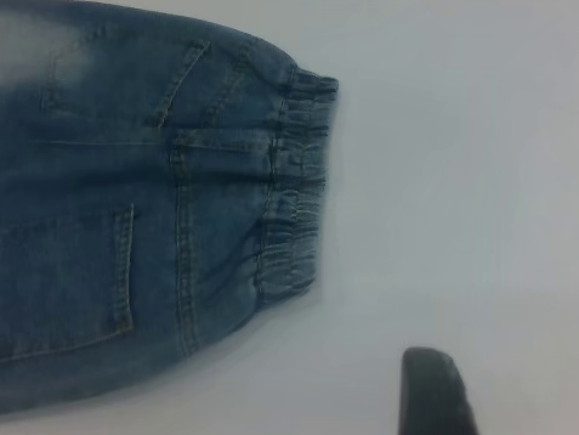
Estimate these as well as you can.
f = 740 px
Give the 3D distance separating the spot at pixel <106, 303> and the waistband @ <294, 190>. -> Close to 152 mm.
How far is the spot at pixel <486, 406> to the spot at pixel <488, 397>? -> Estimated: 6 mm.
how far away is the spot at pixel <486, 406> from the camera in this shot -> Roughly 438 mm from the viewpoint.
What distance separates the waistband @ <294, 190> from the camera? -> Around 533 mm.
